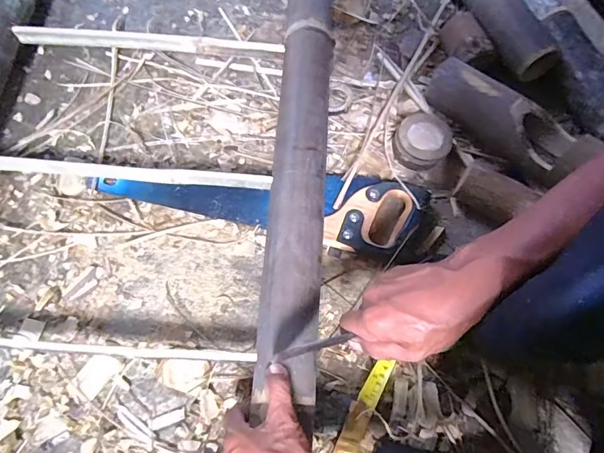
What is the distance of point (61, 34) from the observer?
0.621 m

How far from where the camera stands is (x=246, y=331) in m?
0.537

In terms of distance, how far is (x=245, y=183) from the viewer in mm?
561

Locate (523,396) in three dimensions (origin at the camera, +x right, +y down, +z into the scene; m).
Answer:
(0.268, 0.205, 0.519)

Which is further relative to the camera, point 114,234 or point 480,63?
point 480,63

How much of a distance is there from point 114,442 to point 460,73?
65.0 cm

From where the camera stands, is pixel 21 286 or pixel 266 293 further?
pixel 21 286

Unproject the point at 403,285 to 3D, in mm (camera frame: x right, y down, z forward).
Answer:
(88, 51, 370)

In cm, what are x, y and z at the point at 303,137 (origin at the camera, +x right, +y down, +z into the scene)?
(0.1, -11.4, 54.5)

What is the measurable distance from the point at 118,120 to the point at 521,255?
0.572 meters

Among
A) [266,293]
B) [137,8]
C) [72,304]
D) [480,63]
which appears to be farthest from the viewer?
[137,8]

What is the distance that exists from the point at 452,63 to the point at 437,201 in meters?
0.206

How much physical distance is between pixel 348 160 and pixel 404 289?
0.305 m

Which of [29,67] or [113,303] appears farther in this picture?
[29,67]

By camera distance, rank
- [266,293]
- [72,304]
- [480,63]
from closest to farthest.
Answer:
[266,293], [72,304], [480,63]

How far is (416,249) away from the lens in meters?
0.571

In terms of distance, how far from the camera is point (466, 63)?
2.084 feet

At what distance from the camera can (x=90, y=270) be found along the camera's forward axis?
1.824 feet

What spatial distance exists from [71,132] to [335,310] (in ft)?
1.510

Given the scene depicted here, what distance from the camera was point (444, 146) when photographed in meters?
0.600

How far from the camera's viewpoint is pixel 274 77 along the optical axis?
2.258 ft

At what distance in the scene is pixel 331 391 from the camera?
20.12 inches

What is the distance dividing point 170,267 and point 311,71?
0.325 metres
